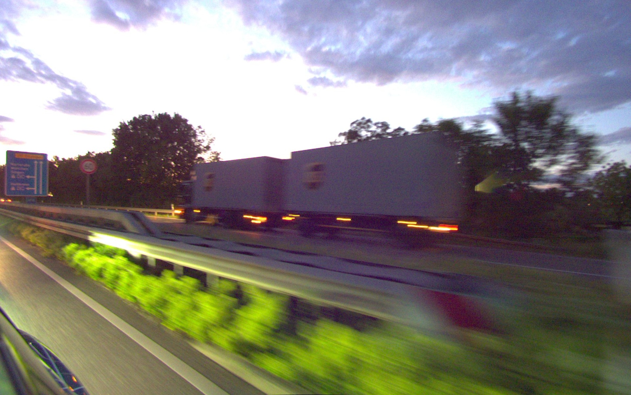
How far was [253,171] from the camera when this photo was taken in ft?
57.5

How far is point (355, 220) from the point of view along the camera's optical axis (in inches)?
536

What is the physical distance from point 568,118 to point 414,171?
8962mm

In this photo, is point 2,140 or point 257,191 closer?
point 257,191

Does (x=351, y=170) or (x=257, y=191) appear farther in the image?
(x=257, y=191)

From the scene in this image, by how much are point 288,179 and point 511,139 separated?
11.4 metres

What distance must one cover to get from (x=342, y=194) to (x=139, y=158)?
33370mm

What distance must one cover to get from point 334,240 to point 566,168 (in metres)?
10.9

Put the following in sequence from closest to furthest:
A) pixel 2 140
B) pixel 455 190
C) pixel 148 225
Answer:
pixel 148 225 < pixel 455 190 < pixel 2 140

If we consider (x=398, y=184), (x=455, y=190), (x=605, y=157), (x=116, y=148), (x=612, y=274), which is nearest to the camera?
(x=612, y=274)

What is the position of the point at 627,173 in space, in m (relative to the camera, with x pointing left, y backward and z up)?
(-45.81, -47.40, 3.26)

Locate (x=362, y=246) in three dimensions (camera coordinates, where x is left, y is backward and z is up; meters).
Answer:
(-1.91, -12.14, -1.80)

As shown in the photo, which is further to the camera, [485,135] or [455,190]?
[485,135]

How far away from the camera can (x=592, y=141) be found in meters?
13.8

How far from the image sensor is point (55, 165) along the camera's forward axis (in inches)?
2844

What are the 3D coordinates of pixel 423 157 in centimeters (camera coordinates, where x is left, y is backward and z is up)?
(-377, -1095, 127)

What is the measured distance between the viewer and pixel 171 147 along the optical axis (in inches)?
1409

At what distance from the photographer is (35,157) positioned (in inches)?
990

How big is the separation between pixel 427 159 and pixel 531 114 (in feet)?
23.4

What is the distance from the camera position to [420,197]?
10951 mm

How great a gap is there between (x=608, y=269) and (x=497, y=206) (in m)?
7.97

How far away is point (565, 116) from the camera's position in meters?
15.0

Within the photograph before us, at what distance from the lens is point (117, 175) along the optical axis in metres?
45.3
